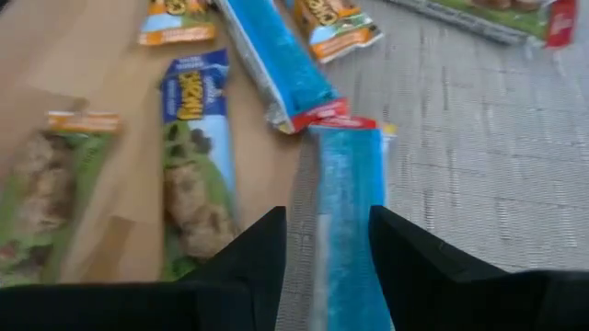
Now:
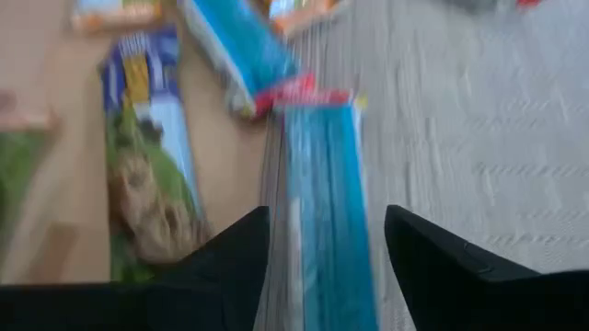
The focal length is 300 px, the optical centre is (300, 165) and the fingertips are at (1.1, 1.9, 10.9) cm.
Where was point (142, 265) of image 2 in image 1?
[187, 259]
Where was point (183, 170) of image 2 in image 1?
[226, 180]
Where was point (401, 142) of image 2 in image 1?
[424, 171]
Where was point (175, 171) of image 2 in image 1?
[220, 180]
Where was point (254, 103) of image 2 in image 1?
[291, 123]
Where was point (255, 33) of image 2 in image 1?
[296, 60]
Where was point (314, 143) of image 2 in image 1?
[344, 164]
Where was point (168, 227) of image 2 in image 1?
[212, 229]
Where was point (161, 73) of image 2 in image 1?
[212, 92]
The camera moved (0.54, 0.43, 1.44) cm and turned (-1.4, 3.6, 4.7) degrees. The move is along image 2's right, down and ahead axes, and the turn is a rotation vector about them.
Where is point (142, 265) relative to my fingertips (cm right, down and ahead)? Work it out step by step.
Same point in image 1: (187, 259)
Lens distortion: small
Without the rotation = (187, 259) rotated by (1.4, -3.6, -4.7) degrees = (174, 263)
Disparity in x = 174 - 142 = 32 px
Pixels from centre = 174 - 300 = -126 px
Depth = (focal length * move right - pixels from centre * move ahead) / disparity = (300 * 0.54 - (-126) * 1.44) / 32 = (162 - (-181.44)) / 32 = 343.44 / 32 = 10.7 cm
Right of the camera = (x - centre x) * depth / focal length = (142 - 300) * 10.7 / 300 = -5.6 cm
Down from the camera = (y - centre y) * depth / focal length = (265 - 165) * 10.7 / 300 = 3.6 cm
From the fingertips = (right, down, depth) - fingertips = (-5.6, 3.6, 10.7) - (1.1, 1.9, 10.9) = (-6.7, 1.7, -0.2) cm
Between the fingers? no
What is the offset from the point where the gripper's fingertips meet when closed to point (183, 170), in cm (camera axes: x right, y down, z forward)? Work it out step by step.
Same point in image 1: (226, 180)
Lens distortion: small
Without the rotation = (226, 180) rotated by (1.4, -3.6, -4.7) degrees = (207, 180)
Disparity in x = 207 - 183 = 24 px
Pixels from centre = 207 - 300 = -93 px
Depth = (focal length * move right - pixels from centre * move ahead) / disparity = (300 * 0.54 - (-93) * 1.44) / 24 = (162 - (-133.92)) / 24 = 295.92 / 24 = 12.3 cm
Right of the camera = (x - centre x) * depth / focal length = (183 - 300) * 12.3 / 300 = -4.8 cm
Down from the camera = (y - centre y) * depth / focal length = (170 - 165) * 12.3 / 300 = 0.2 cm
From the fingertips = (right, down, depth) - fingertips = (-4.8, 0.2, 12.3) - (1.1, 1.9, 10.9) = (-5.9, -1.7, 1.4) cm
Between the fingers? no
